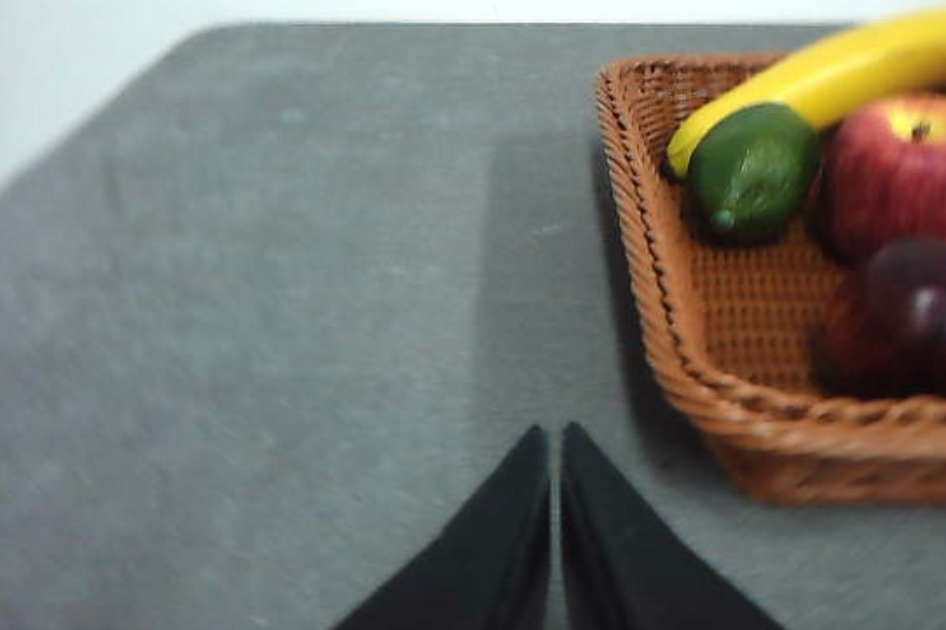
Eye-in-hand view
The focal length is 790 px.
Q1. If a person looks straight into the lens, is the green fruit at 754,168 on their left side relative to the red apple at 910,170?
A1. no

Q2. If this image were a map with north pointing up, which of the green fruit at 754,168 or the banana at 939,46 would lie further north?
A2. the banana

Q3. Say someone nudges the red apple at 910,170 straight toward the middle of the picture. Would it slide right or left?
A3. left

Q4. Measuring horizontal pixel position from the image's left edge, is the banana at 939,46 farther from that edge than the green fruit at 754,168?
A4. yes

